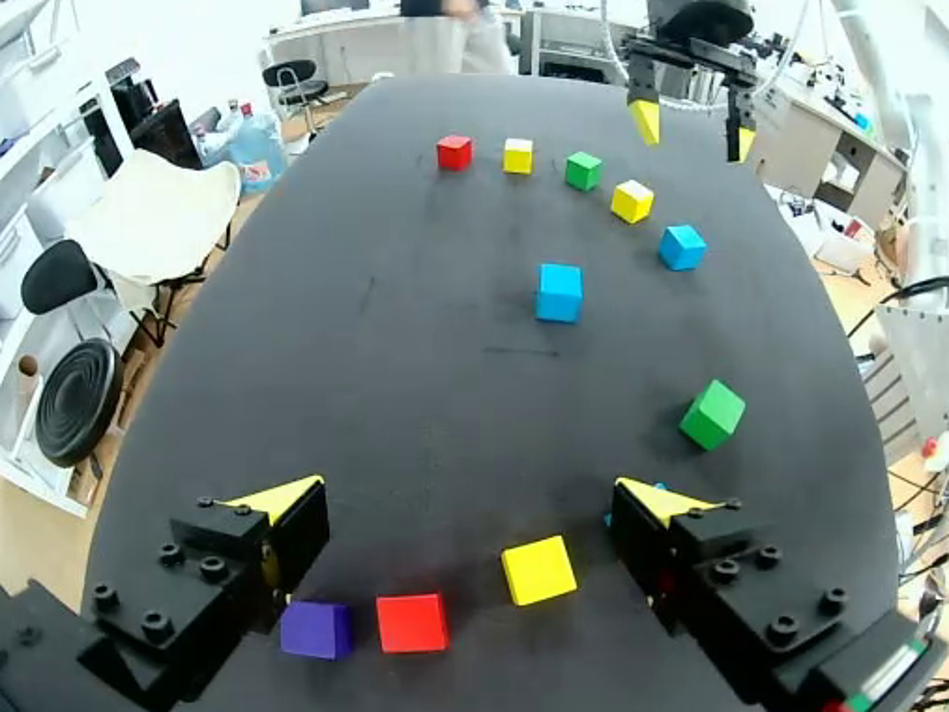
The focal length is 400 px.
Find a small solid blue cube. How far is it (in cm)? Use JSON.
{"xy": [558, 295], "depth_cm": 27.3}
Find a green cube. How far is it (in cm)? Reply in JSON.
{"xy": [708, 424], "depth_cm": 21.4}
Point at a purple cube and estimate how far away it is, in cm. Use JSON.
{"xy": [313, 626], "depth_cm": 14.7}
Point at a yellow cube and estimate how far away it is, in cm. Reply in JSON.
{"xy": [538, 570], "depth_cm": 16.8}
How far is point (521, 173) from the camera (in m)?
0.422
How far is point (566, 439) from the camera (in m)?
0.239
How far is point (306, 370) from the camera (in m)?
0.272
